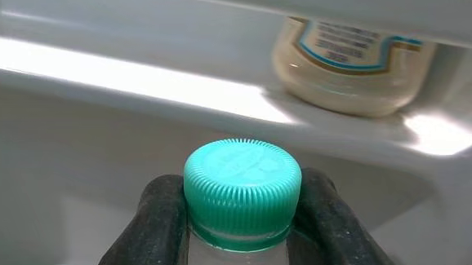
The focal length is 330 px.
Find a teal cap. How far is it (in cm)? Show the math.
Pixel: (242, 191)
Edge pixels: (184, 195), (299, 195)
Apparent size = 299 - 184 = 115 px
Real size ≈ 2.8 cm
Distance = focal length · real size / apparent size = 330 · 2.8 / 115 = 8.0 cm
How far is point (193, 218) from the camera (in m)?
0.082
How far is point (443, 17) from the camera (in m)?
0.083
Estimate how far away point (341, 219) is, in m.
0.069
